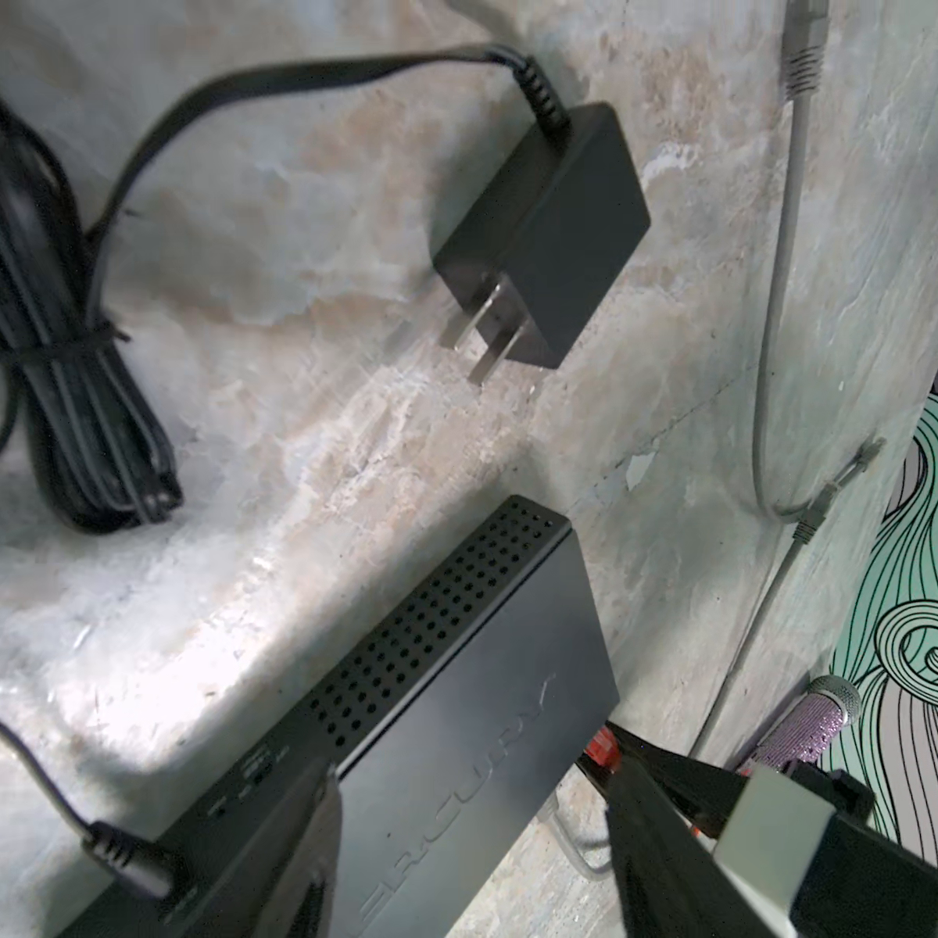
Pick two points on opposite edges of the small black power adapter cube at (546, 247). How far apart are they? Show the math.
Physical size ≈ 3.9 cm
Edge pixels: (479, 197), (606, 292)
Apparent size = √((606 − 479)² + (292 − 197)²) = 159 px
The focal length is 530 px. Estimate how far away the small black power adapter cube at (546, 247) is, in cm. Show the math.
Depth = focal length × physical size ÷ apparent size = 530 × 3.9 ÷ 159 = 13.0 cm
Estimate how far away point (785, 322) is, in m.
0.28
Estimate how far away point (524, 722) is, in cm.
17.7
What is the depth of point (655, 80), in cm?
16.6
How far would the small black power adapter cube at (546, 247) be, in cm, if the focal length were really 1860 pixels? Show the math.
Depth = focal length × physical size ÷ apparent size = 1860 × 3.9 ÷ 159 = 45.6 cm
